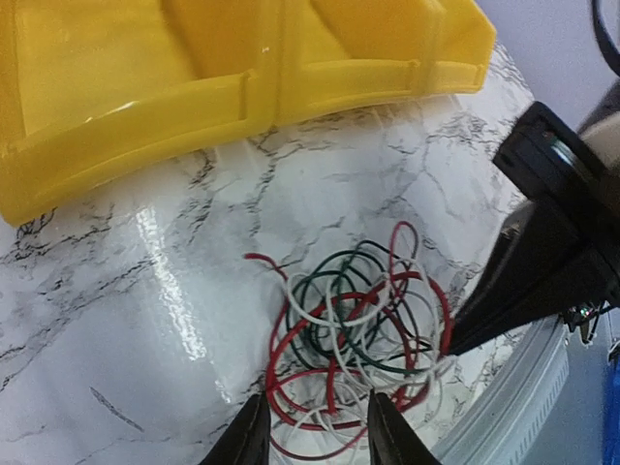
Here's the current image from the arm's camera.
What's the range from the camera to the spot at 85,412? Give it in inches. 3.9 in
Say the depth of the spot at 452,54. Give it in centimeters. 26.5 cm
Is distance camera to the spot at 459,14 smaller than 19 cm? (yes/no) No
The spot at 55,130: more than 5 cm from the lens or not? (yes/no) Yes
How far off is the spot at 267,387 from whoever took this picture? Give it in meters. 0.138 m
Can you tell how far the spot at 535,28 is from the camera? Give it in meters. 0.452 m
